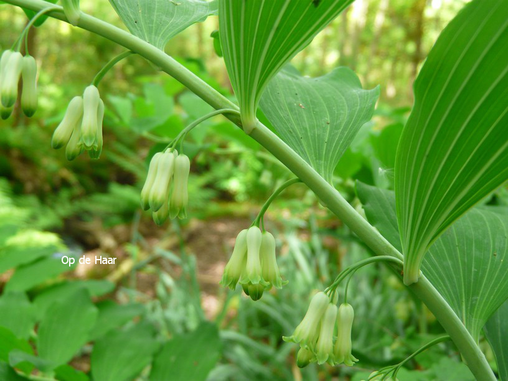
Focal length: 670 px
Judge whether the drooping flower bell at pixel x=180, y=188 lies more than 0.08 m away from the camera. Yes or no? Yes
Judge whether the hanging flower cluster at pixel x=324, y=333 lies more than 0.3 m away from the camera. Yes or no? No
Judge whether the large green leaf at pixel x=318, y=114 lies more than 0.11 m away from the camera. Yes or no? Yes
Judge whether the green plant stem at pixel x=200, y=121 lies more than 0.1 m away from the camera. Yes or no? Yes
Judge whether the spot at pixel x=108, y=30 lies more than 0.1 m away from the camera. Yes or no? Yes
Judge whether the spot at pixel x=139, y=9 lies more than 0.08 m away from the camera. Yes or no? Yes
